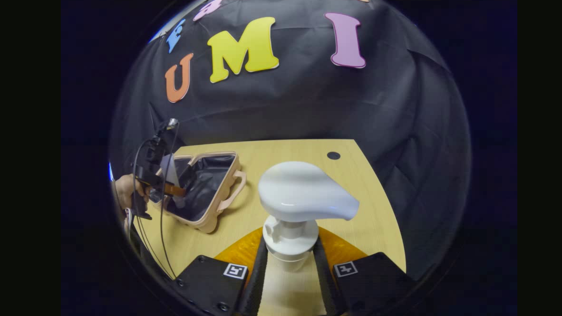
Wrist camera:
Q1. Depth of pixel column 314, row 124 from the viewer? Roughly is fine.
A1. Approx. 711mm

Q2. what is distance of pixel column 339, row 209 to the camera
Roughly is fine.
A2. Approx. 74mm

Q3. Is the gap between the camera and pixel column 198, row 172 smaller than 300mm? True or false?
A3. False

Q4. Estimate the distance between the camera and pixel column 343, row 111. Roughly is fine.
A4. Approx. 658mm

Q5. How far is pixel column 401, row 148 from me, looking through this camera? Roughly is fine.
A5. Approx. 715mm

Q6. Looking at this photo, what's the depth of pixel column 260, row 231? Roughly is fine.
A6. Approx. 127mm

Q7. What's the depth of pixel column 287, row 258 in this frame? Roughly is fine.
A7. Approx. 103mm

